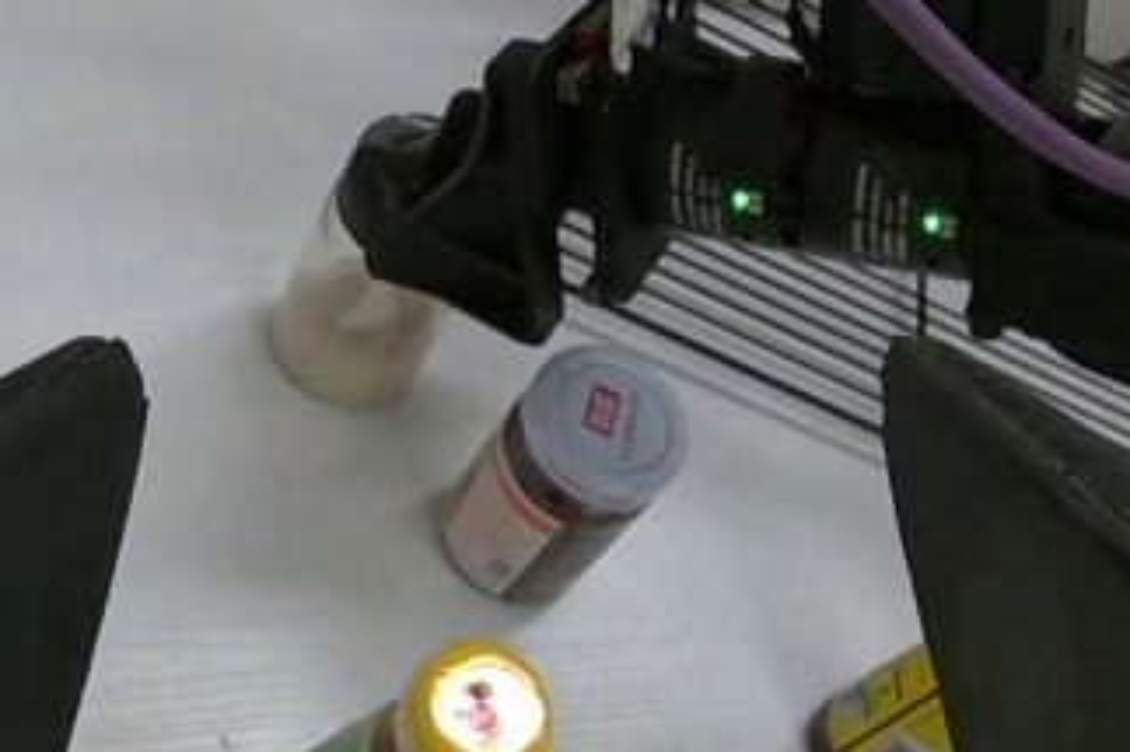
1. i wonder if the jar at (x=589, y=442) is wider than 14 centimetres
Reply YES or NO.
NO
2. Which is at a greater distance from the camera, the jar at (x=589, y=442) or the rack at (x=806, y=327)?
The rack is further.
